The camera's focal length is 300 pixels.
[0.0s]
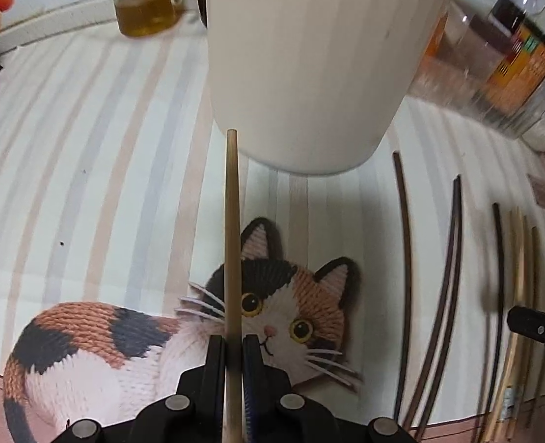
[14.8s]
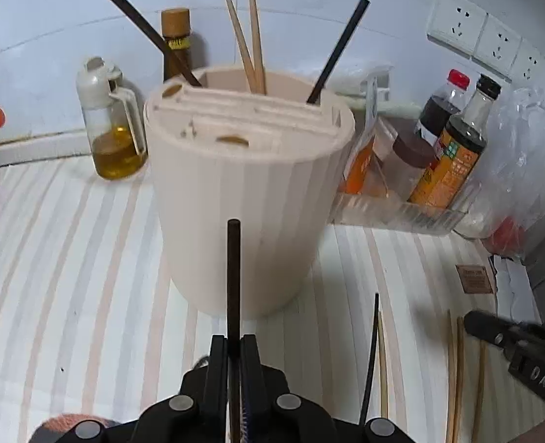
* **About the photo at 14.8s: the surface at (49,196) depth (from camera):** 14.5 inches.
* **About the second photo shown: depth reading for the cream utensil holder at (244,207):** 7.3 inches.
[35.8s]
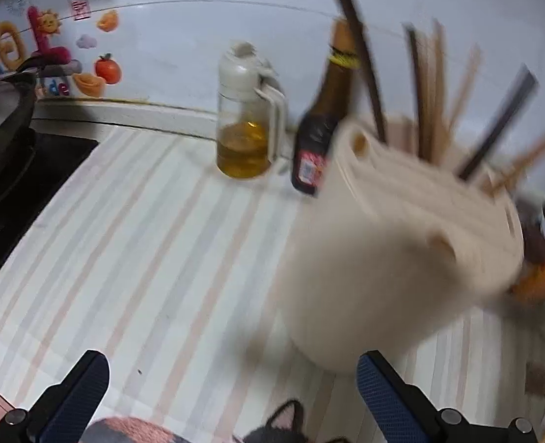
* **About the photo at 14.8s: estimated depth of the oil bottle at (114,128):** 13.7 inches.
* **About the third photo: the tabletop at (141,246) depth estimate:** 13.4 inches.
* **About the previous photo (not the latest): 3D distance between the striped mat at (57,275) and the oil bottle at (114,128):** 8.1 inches.
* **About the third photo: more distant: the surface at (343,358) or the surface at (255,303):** The surface at (255,303).
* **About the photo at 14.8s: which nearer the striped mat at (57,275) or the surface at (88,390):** The surface at (88,390).
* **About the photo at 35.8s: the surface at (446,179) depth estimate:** 7.3 inches.
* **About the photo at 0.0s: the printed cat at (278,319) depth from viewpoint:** 7.4 inches.
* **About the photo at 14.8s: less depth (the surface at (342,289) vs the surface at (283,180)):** The surface at (283,180).
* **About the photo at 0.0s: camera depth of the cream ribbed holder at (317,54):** 6.0 inches.
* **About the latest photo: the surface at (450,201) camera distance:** 6.9 inches.
